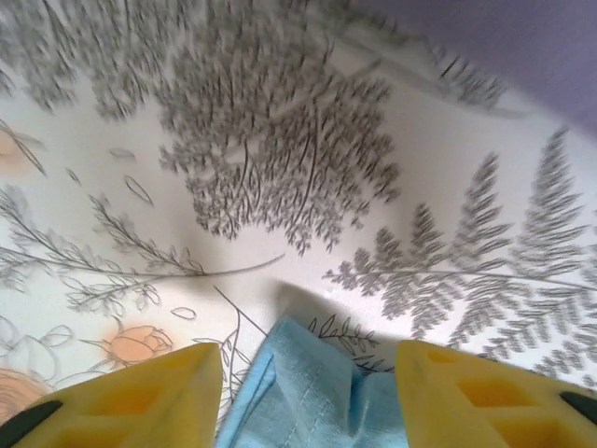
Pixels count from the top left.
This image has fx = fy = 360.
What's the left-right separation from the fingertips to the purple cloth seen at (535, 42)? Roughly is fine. 52 mm to the right.
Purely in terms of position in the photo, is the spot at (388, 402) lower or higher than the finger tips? In the photo, the spot at (388, 402) appears lower than the finger tips.
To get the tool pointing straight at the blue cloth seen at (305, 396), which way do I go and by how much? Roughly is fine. Move the gripper 1 mm to the left and 12 mm down.
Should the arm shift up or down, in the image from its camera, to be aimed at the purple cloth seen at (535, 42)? Nudge it up.
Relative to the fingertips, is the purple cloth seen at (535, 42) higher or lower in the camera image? In the camera image, the purple cloth seen at (535, 42) appears higher than the fingertips.
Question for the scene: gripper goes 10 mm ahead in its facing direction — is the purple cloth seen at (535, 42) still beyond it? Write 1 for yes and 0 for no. 1
